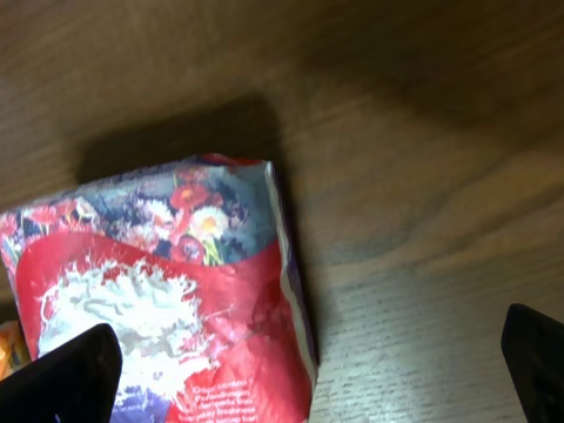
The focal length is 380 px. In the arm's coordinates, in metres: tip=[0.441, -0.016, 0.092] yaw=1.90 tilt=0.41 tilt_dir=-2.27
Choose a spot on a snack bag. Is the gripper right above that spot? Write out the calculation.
Snack bag: pixel (147, 253)
Where the gripper would land: (344, 264)
Gap right in the image ≈ -0.071 m
Gap up in the image ≈ 0.013 m
Image right, in the arm's axes = (cos(yaw), sin(yaw)) = (cos(1.90), sin(1.90)) = (-0.323, 0.946)
Image up, in the arm's axes = (-sin(yaw), cos(yaw)) = (-0.946, -0.323)
Move = gap right × image right + gap up × image up = -0.071 × (-0.323, 0.946) + 0.013 × (-0.946, -0.323) = (0.011, -0.071) m
Target = tip + move = (0.441, -0.016) + (0.011, -0.071) = (0.452, -0.087) m
Distance to move = √(0.011² + (-0.071)²) = 0.072 m
Lined up (within 0.02 m)? 0.072 ≥ 0.02, so no
